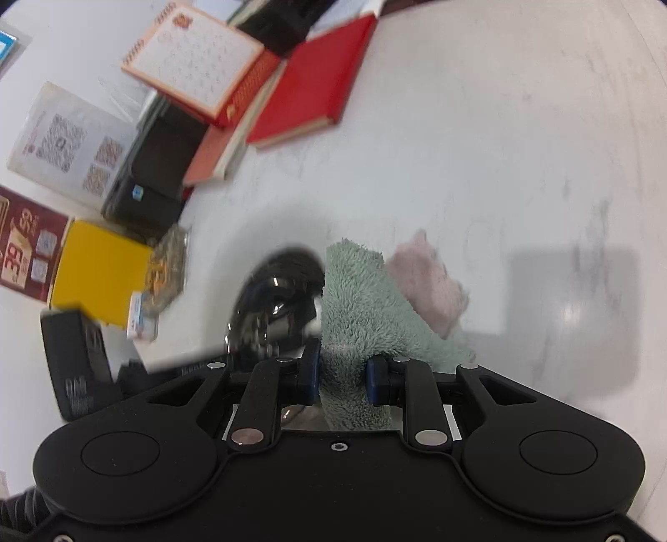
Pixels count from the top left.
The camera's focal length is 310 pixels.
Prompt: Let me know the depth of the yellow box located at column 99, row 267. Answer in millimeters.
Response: 516

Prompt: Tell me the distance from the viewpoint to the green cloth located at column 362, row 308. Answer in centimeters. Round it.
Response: 13

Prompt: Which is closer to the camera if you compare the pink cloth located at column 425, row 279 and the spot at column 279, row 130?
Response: pink cloth located at column 425, row 279

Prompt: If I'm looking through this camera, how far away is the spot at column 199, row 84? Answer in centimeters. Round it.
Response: 42

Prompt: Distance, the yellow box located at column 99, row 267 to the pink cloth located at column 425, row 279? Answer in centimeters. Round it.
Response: 64

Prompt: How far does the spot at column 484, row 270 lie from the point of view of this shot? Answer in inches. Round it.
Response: 7

